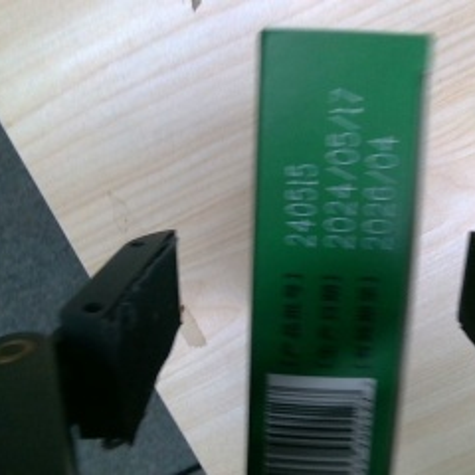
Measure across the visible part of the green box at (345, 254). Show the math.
True size ≈ 2.6 cm
Opposite edges: (255, 251), (412, 257)
Apparent size = √((412 − 255)² + (257 − 251)²) = 157 px
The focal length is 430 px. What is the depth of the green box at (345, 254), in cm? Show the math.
Distance = focal length × true size / apparent size = 430 × 2.6 / 157 = 7.1 cm
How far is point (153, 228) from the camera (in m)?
0.215
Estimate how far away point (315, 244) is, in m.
0.070
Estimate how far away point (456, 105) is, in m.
0.208
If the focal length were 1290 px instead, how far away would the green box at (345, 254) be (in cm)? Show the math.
Distance = focal length × true size / apparent size = 1290 × 2.6 / 157 = 21.4 cm
